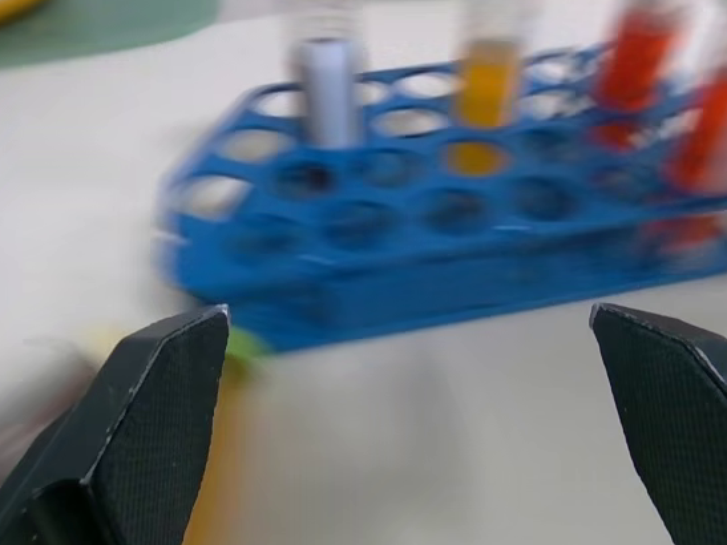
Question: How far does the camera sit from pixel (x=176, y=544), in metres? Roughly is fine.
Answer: 0.07 metres

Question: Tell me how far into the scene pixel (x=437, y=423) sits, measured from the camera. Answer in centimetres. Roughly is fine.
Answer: 18 centimetres

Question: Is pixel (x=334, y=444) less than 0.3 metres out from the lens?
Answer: yes

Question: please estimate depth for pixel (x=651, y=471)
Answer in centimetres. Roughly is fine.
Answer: 8 centimetres

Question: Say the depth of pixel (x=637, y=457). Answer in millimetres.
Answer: 86 millimetres

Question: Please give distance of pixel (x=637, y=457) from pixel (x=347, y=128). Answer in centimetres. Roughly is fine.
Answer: 17 centimetres

